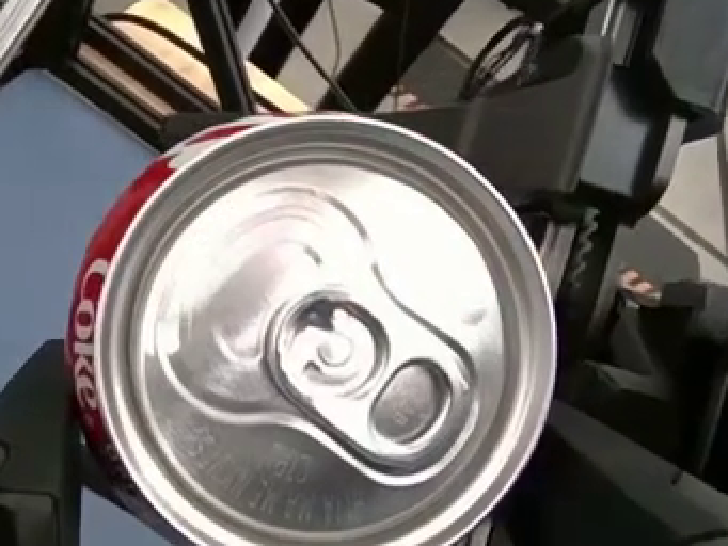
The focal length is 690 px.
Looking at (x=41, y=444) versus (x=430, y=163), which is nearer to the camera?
(x=41, y=444)

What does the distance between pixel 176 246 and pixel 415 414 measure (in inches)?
1.43

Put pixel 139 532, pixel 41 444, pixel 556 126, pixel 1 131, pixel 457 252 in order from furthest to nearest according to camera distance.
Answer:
1. pixel 1 131
2. pixel 139 532
3. pixel 556 126
4. pixel 457 252
5. pixel 41 444

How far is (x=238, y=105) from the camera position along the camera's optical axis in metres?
0.538

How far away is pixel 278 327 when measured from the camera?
0.083 metres

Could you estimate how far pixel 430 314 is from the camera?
88 mm

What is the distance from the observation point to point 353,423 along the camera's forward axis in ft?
0.274

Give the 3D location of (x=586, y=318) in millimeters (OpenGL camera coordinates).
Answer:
(41, -9, -134)

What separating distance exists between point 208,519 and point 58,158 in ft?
1.679

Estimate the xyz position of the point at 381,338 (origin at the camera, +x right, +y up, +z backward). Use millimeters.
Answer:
(2, -8, -86)

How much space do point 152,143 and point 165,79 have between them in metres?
0.070

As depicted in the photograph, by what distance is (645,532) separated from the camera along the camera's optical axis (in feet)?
0.238

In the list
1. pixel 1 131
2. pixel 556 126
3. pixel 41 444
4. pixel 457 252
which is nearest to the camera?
pixel 41 444

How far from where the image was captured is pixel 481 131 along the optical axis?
0.134 m

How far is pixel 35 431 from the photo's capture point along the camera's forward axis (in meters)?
0.073

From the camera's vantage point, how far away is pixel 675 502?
0.073 metres

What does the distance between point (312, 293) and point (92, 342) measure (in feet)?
0.089

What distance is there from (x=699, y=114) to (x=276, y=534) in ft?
0.311

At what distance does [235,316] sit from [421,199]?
1.10 inches

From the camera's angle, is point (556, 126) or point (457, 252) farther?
point (556, 126)

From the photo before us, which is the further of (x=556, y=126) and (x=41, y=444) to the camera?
(x=556, y=126)

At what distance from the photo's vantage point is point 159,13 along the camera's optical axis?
2.202ft

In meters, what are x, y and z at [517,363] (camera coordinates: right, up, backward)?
(0.019, -0.012, -0.090)
